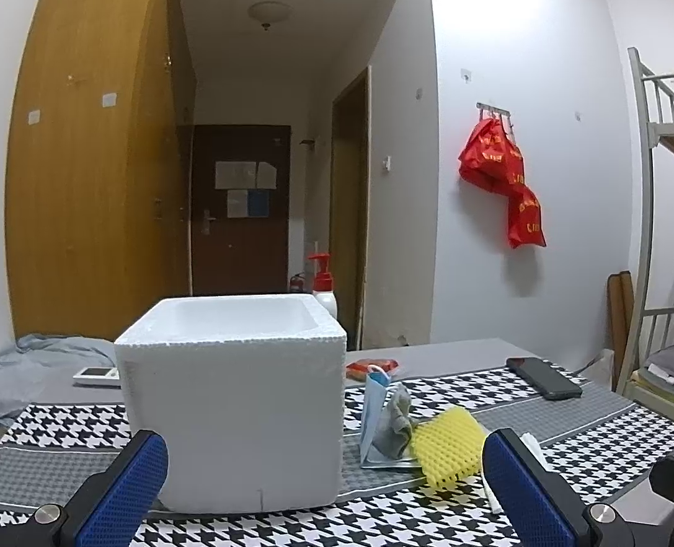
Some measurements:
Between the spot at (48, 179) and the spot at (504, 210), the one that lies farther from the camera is the spot at (504, 210).
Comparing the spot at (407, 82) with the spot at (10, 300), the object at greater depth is the spot at (407, 82).
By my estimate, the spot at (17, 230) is 1.18 m from the camera.
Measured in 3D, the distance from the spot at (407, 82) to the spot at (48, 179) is 1.74 m.
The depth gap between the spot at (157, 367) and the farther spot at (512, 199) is 1.40 m.
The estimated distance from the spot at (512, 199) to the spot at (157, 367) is 1.75 m.
